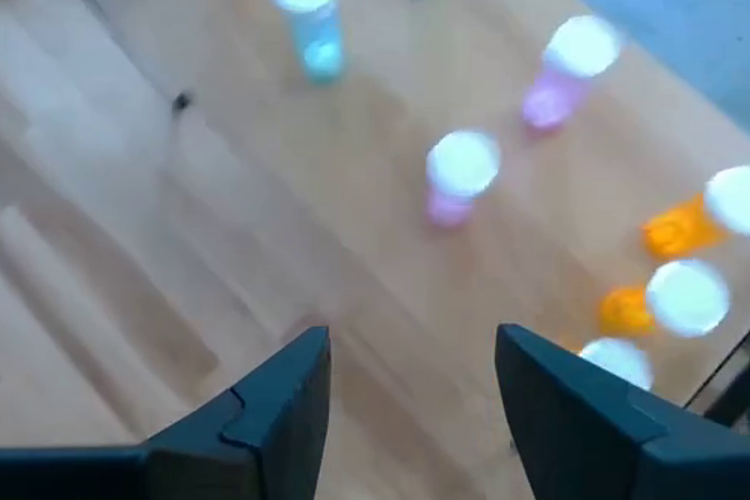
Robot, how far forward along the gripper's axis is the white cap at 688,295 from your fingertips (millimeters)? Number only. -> 69
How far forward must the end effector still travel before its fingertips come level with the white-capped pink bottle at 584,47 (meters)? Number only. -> 0.125
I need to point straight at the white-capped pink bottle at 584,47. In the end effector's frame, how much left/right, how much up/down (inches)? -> right: 3.0, up: 2.7
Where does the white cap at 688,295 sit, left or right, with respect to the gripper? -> right
